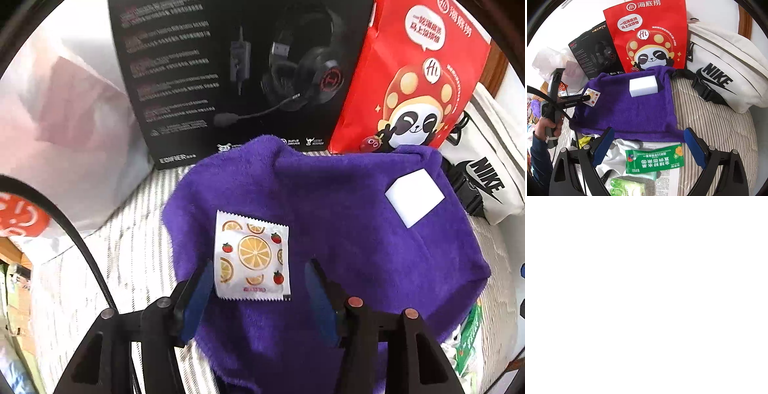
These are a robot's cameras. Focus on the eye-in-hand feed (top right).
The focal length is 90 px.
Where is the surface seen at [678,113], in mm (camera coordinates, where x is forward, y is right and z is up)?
(236, 78, -30)

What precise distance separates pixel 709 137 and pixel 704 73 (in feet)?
0.58

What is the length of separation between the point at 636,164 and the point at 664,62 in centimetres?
30.1

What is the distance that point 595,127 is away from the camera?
0.24 m

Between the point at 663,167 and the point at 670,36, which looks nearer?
the point at 663,167

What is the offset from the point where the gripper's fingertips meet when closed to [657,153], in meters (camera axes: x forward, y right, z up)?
(0.043, 0.016, -0.069)

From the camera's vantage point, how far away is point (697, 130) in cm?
20.0

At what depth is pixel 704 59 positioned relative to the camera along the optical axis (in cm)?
20.6

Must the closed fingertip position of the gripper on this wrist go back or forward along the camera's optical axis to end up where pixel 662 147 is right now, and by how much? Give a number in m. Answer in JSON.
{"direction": "forward", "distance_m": 0.057}

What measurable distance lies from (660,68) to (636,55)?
0.305ft

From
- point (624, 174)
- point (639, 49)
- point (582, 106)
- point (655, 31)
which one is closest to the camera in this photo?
point (624, 174)

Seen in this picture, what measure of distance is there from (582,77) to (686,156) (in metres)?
0.52

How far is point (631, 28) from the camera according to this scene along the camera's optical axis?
0.20 metres

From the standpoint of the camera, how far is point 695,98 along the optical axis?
25.4cm

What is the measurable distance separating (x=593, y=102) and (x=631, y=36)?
263mm

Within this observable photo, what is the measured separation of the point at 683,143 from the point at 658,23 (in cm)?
31.3

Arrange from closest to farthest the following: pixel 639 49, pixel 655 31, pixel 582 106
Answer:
pixel 655 31
pixel 639 49
pixel 582 106

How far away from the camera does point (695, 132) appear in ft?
0.65

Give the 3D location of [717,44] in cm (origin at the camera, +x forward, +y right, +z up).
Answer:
(15.1, 17.1, 14.8)

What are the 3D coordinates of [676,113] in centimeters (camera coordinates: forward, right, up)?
(23.8, 7.2, -2.8)

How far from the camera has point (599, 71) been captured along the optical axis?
13.65 inches

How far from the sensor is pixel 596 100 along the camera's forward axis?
0.992ft

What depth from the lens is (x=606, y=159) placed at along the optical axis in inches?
6.57

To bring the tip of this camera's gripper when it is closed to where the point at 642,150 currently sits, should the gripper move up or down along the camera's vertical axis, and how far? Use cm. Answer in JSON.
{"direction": "down", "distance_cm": 6.6}

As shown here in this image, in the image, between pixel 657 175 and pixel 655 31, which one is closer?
pixel 657 175

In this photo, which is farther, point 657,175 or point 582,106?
point 582,106

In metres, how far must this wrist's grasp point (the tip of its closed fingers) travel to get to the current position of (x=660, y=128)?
0.09
